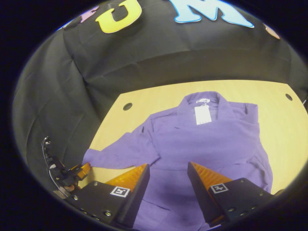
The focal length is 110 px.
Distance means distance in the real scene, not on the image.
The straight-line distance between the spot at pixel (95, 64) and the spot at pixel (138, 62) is 262 mm.
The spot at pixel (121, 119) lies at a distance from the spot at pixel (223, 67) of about 580 mm.
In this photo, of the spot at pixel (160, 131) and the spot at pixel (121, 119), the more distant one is the spot at pixel (121, 119).
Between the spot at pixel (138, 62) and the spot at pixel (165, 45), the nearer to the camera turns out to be the spot at pixel (165, 45).
